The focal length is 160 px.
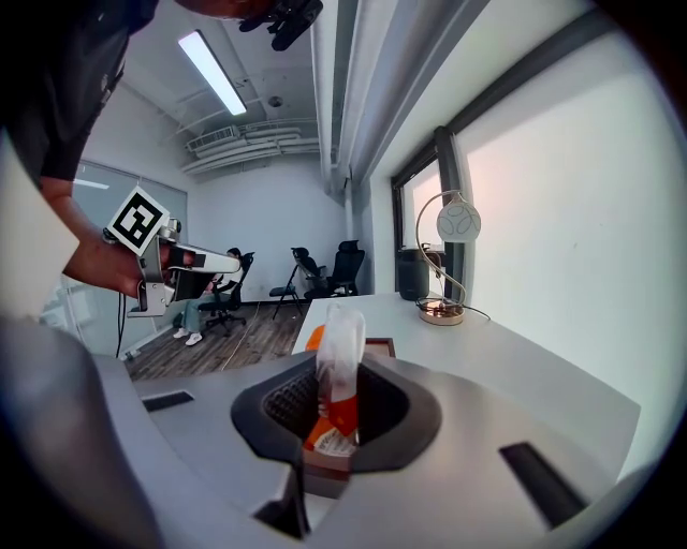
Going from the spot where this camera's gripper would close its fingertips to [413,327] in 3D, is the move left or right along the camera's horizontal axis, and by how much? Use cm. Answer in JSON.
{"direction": "right", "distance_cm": 22.3}

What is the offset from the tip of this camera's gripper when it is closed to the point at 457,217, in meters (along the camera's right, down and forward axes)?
(0.324, -0.206, 0.272)

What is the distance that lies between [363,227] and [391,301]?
1.832 metres

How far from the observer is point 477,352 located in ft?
0.950

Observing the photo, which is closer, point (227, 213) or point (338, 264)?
point (338, 264)

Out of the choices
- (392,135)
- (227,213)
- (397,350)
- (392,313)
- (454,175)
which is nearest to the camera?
(397,350)

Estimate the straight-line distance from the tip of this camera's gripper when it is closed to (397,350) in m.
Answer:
0.316

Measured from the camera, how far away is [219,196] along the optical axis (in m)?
2.535

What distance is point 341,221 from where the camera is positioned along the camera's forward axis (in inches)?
112.61

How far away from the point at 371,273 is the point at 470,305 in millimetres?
1246

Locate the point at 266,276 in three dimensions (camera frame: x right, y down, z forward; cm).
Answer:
(-141.2, 6.0, 287.7)

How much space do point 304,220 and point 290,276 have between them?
104.9 centimetres

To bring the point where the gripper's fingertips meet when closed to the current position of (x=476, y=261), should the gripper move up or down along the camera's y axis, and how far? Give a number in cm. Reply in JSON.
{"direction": "up", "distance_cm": 12.5}

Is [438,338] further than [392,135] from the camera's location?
No

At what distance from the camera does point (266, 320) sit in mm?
2372

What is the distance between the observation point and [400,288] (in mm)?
707

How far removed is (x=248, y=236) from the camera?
2.719 meters

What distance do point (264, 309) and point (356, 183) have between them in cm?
268.5

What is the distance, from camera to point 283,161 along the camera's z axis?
258.0cm

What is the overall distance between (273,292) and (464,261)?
94.43 inches

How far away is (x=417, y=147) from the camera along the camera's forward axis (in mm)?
1050

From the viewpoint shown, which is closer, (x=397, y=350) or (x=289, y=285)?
(x=397, y=350)

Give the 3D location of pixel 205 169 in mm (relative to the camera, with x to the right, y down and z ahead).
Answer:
(-2529, -1910, 2171)

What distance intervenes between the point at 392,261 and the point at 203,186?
12.476 ft

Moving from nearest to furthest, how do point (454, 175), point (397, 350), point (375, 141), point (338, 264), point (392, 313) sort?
point (397, 350), point (392, 313), point (454, 175), point (375, 141), point (338, 264)

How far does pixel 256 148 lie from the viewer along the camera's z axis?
2060mm

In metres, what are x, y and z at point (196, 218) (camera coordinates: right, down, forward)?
(-2.883, -1.089, 2.500)
